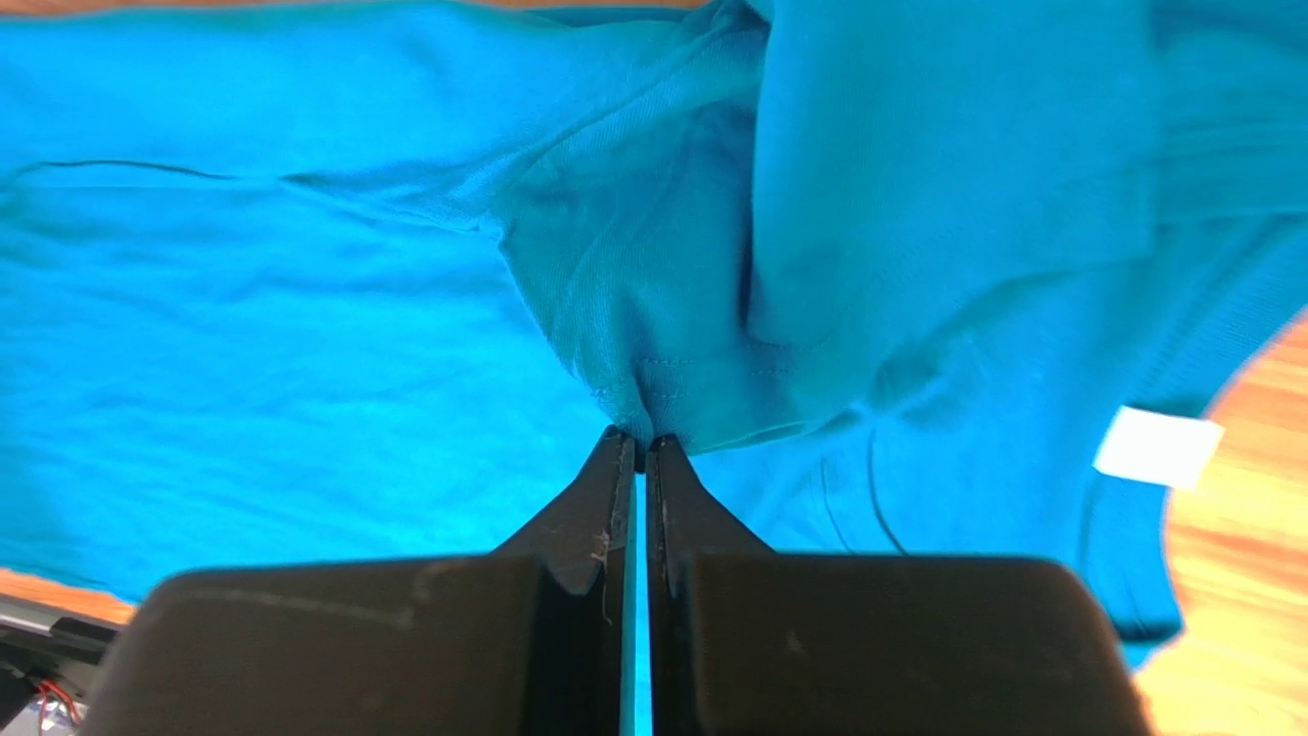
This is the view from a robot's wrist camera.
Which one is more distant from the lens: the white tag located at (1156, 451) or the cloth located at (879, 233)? The white tag is deeper.
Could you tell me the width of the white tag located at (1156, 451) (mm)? Probably around 32 millimeters.
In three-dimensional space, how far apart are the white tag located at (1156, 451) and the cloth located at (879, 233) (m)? It comes to 0.113 meters.
